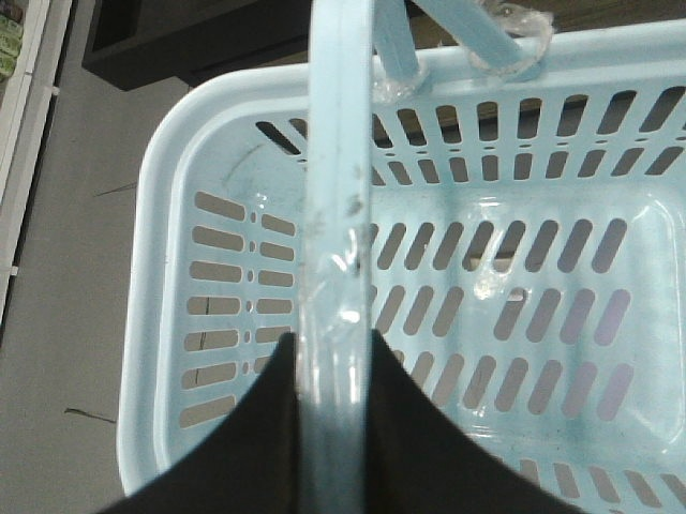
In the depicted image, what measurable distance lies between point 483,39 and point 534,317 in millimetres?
185

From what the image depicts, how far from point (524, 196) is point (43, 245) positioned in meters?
2.378

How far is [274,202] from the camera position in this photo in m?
0.320

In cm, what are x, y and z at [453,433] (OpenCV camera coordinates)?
(1.8, 2.9, 7.8)

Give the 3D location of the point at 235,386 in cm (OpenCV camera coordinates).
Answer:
(-5.4, 8.3, 29.4)

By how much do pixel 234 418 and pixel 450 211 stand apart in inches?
10.18

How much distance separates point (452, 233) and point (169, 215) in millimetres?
167

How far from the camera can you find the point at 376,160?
0.294 m

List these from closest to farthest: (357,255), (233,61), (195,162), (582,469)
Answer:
(357,255) → (195,162) → (582,469) → (233,61)

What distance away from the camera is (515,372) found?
303 mm

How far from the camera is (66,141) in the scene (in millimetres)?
2391

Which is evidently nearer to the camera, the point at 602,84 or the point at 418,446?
the point at 418,446

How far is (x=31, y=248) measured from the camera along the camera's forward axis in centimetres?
231.0

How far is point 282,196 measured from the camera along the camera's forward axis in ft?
1.047

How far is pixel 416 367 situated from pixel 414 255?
6.7 centimetres

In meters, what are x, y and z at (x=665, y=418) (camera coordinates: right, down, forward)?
(0.170, 0.093, 0.274)

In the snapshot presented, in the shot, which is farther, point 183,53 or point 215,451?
point 183,53

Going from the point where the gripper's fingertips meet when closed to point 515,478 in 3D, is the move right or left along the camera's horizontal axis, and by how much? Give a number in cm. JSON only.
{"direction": "right", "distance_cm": 2.2}

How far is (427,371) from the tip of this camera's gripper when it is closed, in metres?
0.209

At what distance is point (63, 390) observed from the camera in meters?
1.961

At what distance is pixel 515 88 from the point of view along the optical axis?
0.662ft

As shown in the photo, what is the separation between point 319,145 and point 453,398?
24.9 centimetres

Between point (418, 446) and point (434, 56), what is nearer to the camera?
point (418, 446)

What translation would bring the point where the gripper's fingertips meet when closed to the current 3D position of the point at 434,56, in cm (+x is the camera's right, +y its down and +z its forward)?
(3.6, -9.5, 7.1)

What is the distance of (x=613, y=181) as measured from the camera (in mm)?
293

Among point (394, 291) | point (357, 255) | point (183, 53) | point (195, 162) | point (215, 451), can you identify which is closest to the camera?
point (215, 451)

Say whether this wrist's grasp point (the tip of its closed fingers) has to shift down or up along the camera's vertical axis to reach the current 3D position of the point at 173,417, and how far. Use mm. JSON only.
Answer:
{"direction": "down", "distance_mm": 50}
